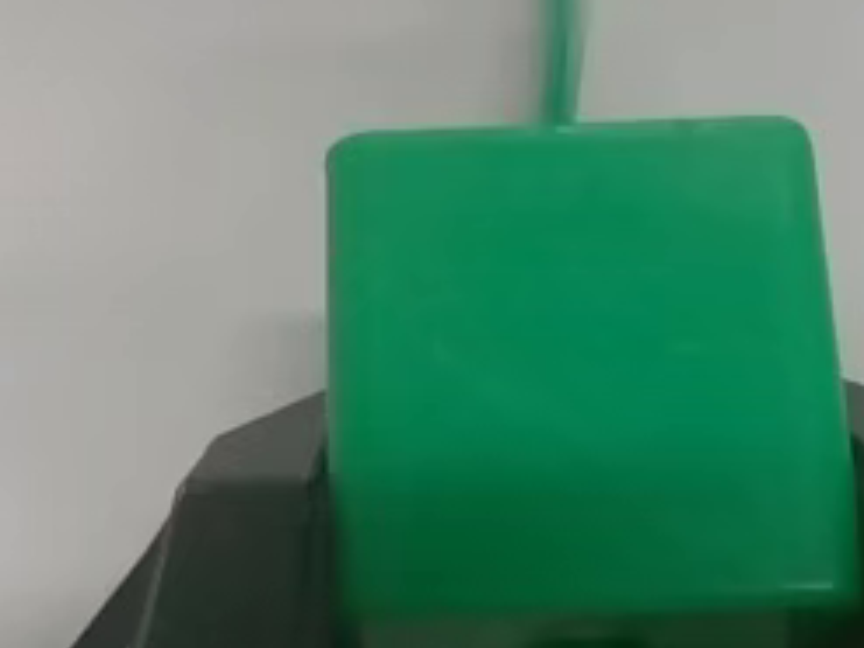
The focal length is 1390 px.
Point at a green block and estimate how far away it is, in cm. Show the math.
Position in the image: (592, 453)
Edges: (330, 418), (840, 391)
Span in the image = sqrt((840 - 330)^2 + (418 - 391)^2) = 511 px
Actual span: about 2.7 cm
Depth = focal length * actual span / span in the image = 1390 * 2.7 / 511 = 7.3 cm
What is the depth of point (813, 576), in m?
0.07
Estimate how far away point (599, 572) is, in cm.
7.1
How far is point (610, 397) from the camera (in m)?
0.07
